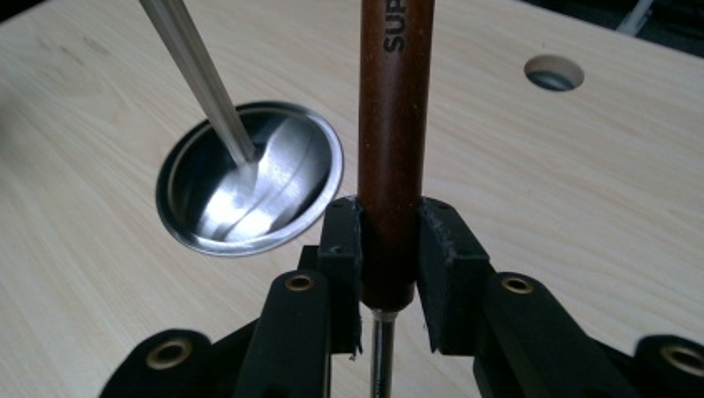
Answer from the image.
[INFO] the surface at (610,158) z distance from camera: 26 centimetres
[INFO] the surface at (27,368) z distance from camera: 22 centimetres
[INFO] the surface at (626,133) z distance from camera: 27 centimetres
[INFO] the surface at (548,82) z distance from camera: 31 centimetres
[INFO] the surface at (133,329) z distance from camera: 23 centimetres
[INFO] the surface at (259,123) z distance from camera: 30 centimetres
